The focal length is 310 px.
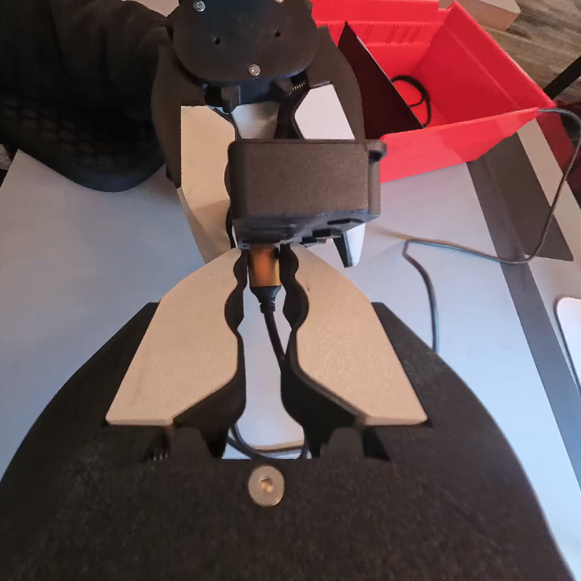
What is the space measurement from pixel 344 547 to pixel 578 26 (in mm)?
4867

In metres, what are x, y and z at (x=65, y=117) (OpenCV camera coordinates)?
(-0.223, -0.172, 0.274)

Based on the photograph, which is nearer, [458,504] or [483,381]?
[458,504]

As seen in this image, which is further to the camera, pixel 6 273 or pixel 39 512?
pixel 6 273

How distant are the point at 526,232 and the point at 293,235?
47.9 cm

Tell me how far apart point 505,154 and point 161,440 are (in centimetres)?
63.3

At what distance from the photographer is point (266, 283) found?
5.09 inches

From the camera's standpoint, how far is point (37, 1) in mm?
211

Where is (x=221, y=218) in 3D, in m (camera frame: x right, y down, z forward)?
(-0.034, -0.035, 0.141)

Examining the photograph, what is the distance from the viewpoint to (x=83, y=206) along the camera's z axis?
27.0 cm

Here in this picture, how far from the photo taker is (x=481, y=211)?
1.441ft

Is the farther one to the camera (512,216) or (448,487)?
(512,216)

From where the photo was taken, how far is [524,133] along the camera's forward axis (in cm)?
55.1

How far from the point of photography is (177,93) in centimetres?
13.9

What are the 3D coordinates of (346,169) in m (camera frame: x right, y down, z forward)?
(0.015, -0.034, 0.085)

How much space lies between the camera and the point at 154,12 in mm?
221

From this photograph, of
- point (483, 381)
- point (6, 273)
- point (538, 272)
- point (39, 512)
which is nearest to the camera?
point (39, 512)

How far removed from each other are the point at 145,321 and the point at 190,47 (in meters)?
0.136

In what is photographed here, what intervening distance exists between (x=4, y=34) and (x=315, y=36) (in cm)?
27.5

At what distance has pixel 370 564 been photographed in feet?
0.149

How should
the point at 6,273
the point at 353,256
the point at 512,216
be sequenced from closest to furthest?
the point at 353,256 < the point at 6,273 < the point at 512,216

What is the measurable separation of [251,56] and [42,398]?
0.263m

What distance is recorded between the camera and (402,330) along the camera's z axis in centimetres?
8.9
